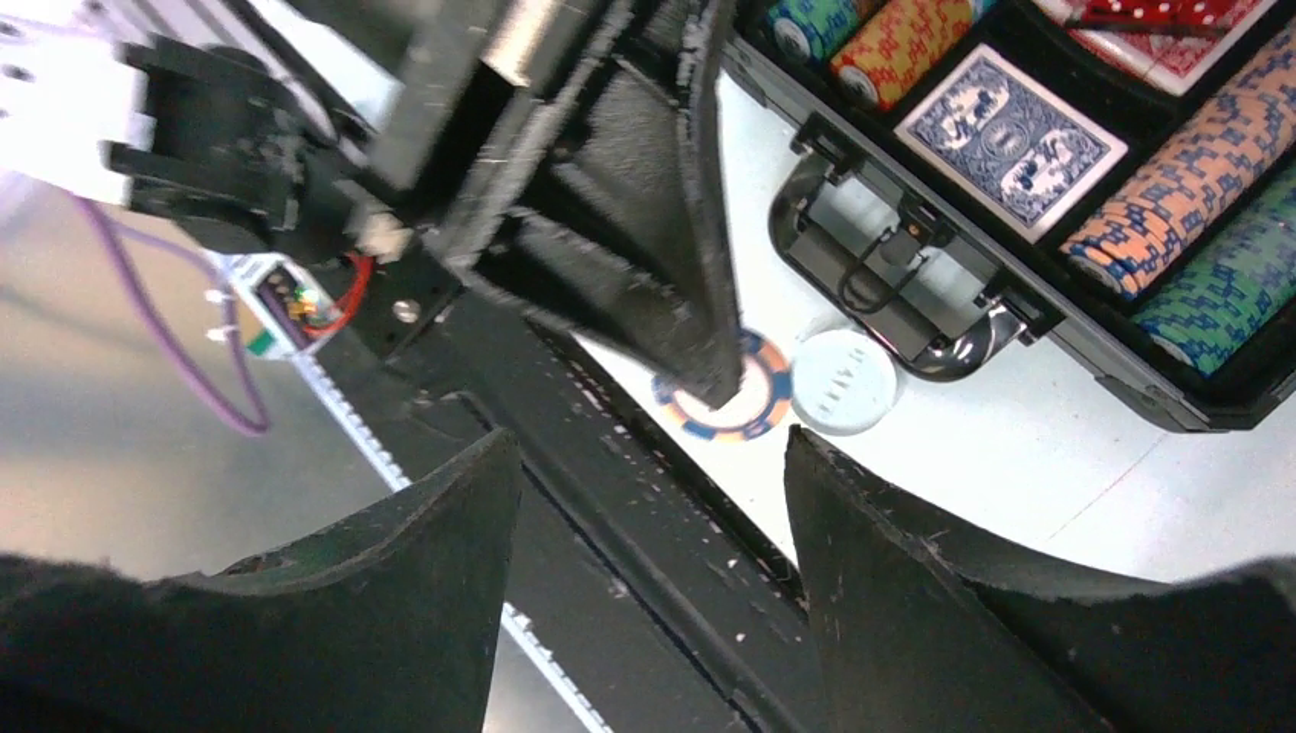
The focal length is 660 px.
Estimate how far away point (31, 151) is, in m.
0.267
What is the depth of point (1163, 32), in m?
0.319
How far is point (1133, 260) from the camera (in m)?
0.293
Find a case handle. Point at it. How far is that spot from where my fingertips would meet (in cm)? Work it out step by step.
Where the fingertips would meet: pixel (651, 444), depth ~ 14.9 cm
Case handle: pixel (942, 358), depth ~ 32.8 cm
Ahead = object depth - fingertip depth = 32.8 - 14.9 = 17.9 cm
Right of the fingertips ~ 14.5 cm
Down from the fingertips ~ -2.3 cm
Distance = sqrt(ahead**2 + right**2 + down**2) = sqrt(17.9**2 + 14.5**2 + (-2.3)**2) = 23.2 cm
